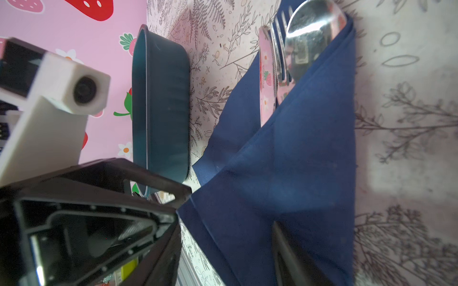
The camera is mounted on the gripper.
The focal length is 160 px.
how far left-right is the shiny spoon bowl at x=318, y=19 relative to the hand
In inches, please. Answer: Estimate: 2.1 inches to the right.
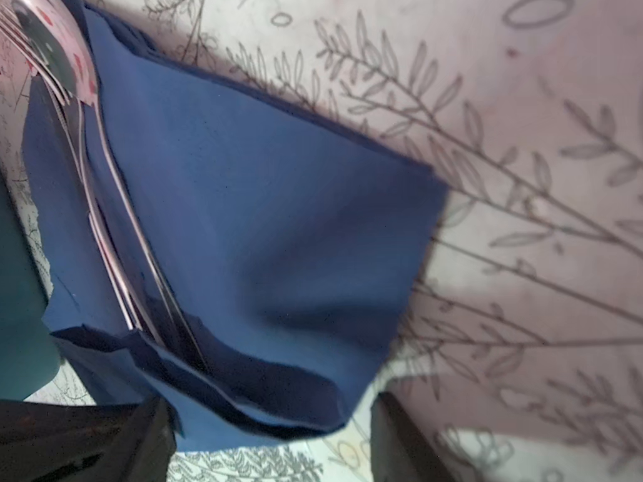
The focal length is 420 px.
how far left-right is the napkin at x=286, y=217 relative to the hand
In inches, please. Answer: Estimate: 0.2 inches to the right.
